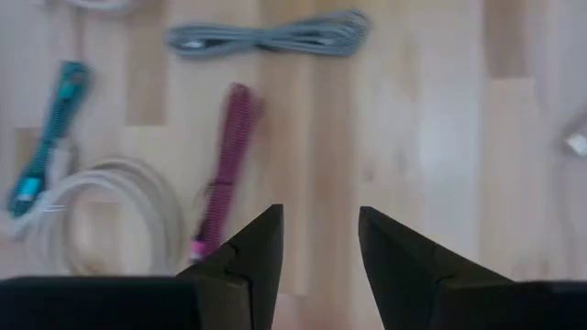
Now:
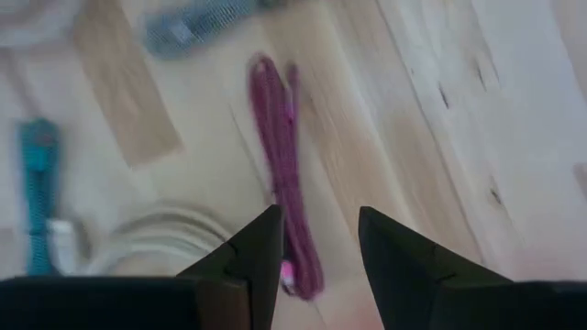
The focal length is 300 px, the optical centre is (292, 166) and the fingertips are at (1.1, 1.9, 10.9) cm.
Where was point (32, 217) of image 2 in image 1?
[47, 132]
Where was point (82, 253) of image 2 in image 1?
[67, 171]
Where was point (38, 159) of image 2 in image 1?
[68, 90]
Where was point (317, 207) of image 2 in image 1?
[240, 209]
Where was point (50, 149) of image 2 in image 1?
[78, 87]
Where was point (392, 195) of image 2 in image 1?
[297, 226]
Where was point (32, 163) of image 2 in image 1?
[63, 92]
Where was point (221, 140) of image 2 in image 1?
[193, 131]
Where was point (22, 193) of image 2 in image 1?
[47, 109]
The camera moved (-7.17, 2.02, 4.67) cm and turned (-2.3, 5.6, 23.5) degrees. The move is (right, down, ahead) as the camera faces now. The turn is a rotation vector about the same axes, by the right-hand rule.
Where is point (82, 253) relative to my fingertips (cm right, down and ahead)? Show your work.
In image 1: (67, 171)
Lens distortion: small
With the camera's turn undone = (67, 171) rotated by (2.3, -5.6, -23.5) degrees = (40, 261)
Disparity in x = 40 − 82 = -42 px
Pixels from centre = 40 − 292 = -252 px
Depth = (focal length × move right − pixels from centre × move ahead) / disparity = (300 × (-7.17) − (-252) × 4.67) / (-42) = (-2151 − (-1176.84)) / (-42) = -974.16 / (-42) = 23.2 cm
Right of the camera ≈ -16.6 cm
Down from the camera ≈ 6.8 cm
Offset = (right, down, depth) − fingertips = (-16.6, 6.8, 23.2) − (1.1, 1.9, 10.9) = (-17.7, 4.9, 12.3) cm
Would closing now pinch that exact spot? no
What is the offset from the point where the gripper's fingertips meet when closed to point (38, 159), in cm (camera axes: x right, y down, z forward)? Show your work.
In image 1: (68, 90)
Lens distortion: small
With the camera's turn undone = (68, 90) rotated by (2.3, -5.6, -23.5) degrees = (2, 181)
Disparity in x = 2 − 38 = -36 px
Pixels from centre = 2 − 292 = -290 px
Depth = (focal length × move right − pixels from centre × move ahead) / disparity = (300 × (-7.17) − (-290) × 4.67) / (-36) = (-2151 − (-1354.3)) / (-36) = -796.7 / (-36) = 22.1 cm
Right of the camera ≈ -19.0 cm
Down from the camera ≈ -0.6 cm
Offset = (right, down, depth) − fingertips = (-19.0, -0.6, 22.1) − (1.1, 1.9, 10.9) = (-20.1, -2.5, 11.2) cm
Would closing now pinch that exact spot? no
